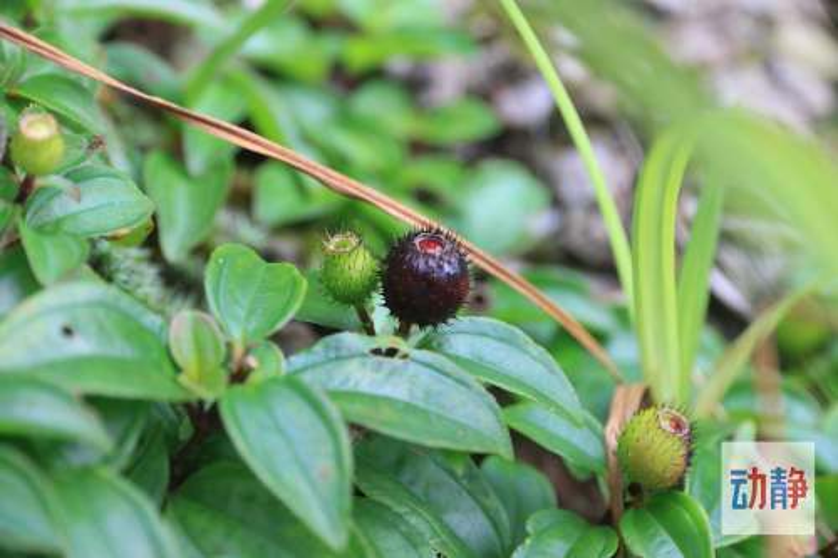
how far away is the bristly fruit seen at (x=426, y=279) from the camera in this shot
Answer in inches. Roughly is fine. 7 in
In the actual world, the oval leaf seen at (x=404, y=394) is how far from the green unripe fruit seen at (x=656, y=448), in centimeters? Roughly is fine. 3 cm
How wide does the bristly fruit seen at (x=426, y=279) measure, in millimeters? 10 mm
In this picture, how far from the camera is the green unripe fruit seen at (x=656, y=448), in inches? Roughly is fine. 7 in
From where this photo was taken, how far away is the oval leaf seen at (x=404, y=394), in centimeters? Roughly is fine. 17 cm
